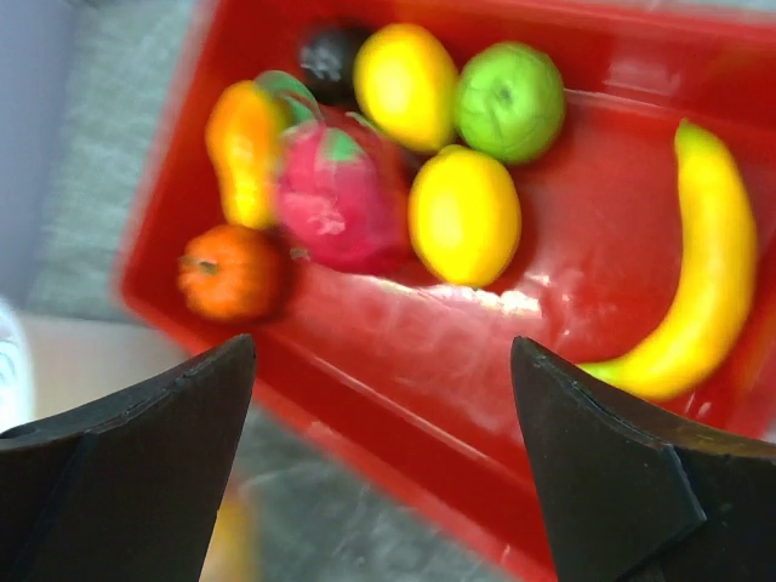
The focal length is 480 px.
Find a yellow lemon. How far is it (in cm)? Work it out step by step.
Location: (464, 205)
Edges: (464, 148), (464, 284)
Size in pixels = 284 - 148 = 136 px
Physical size: about 8.2 cm
Depth = focal length * physical size / size in pixels = 480 * 8.2 / 136 = 28.9 cm
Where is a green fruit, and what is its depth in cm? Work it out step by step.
Location: (511, 100)
Edges: (460, 79), (561, 123)
Size in pixels = sqrt((561 - 460)^2 + (123 - 79)^2) = 110 px
Physical size: about 6.5 cm
Depth = focal length * physical size / size in pixels = 480 * 6.5 / 110 = 28.4 cm
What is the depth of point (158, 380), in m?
0.10
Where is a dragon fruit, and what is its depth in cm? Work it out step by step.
Location: (341, 181)
Edges: (277, 192), (405, 192)
Size in pixels = 405 - 277 = 128 px
Physical size: about 8.2 cm
Depth = focal length * physical size / size in pixels = 480 * 8.2 / 128 = 30.7 cm
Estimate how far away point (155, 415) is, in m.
0.09
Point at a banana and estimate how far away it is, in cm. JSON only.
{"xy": [691, 342], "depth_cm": 24.5}
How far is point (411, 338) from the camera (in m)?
0.35
